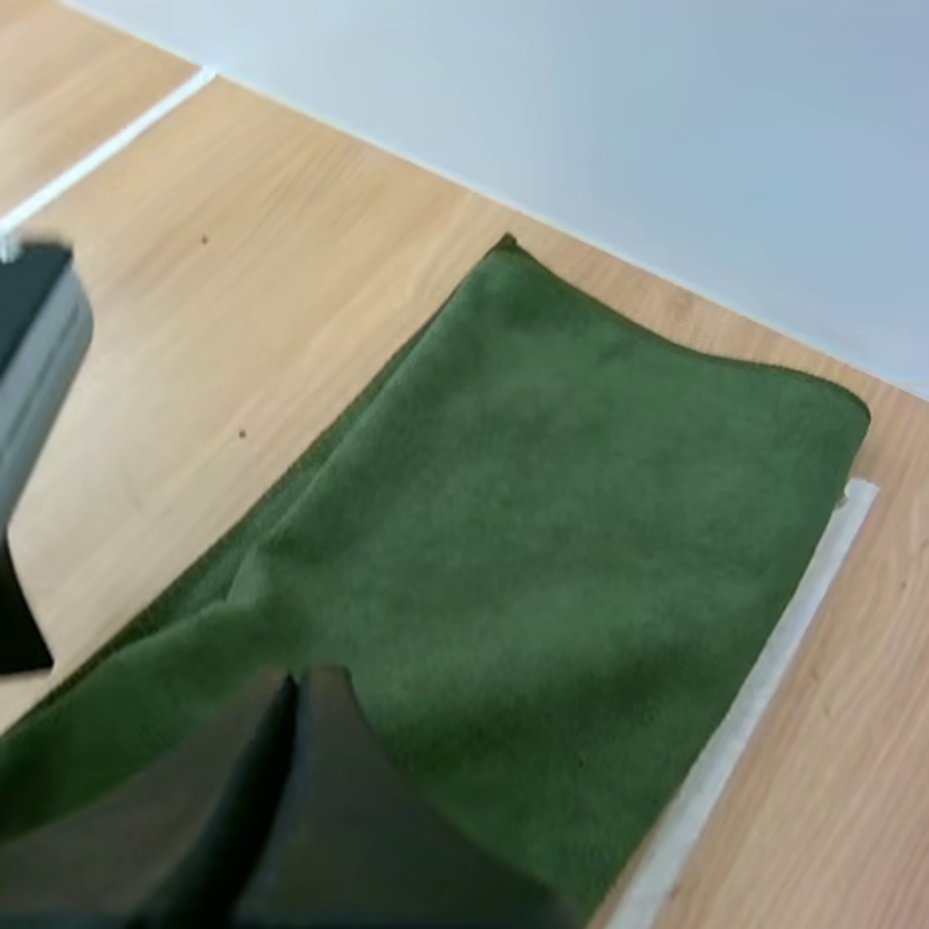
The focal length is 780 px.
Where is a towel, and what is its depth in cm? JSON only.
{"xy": [586, 523], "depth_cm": 31.6}
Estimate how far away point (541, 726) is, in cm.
27.8
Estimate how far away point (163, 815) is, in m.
0.069
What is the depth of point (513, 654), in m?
0.291
